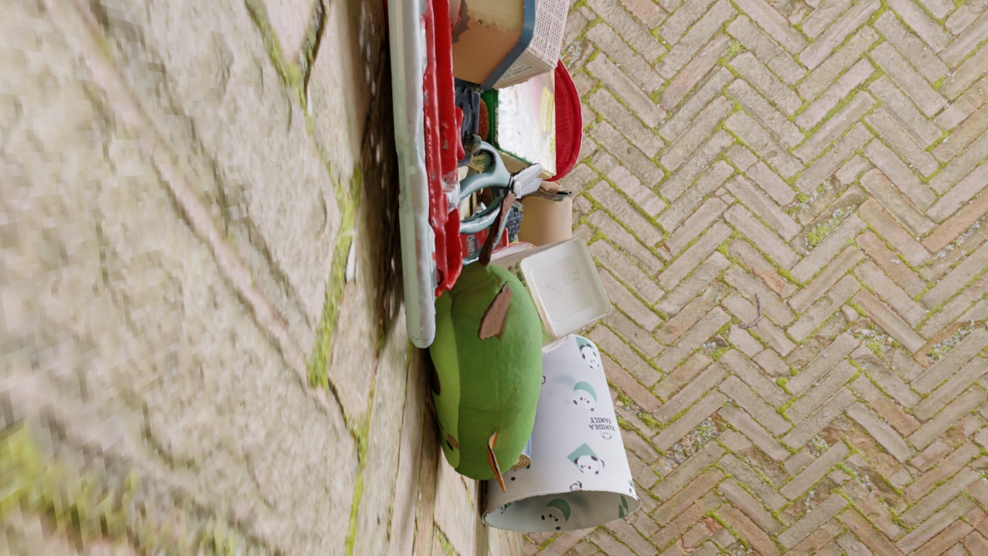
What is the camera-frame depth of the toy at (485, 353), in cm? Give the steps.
Edges: (498, 216), (489, 480)
Real size across the line of sight ≈ 20.7 cm
Size in pixels = √((498 − 489)² + (480 − 216)²) = 264 px
Focal length ≈ 710 px
Depth = focal length × real size / size in pixels = 710 × 20.7 / 264 = 55.7 cm
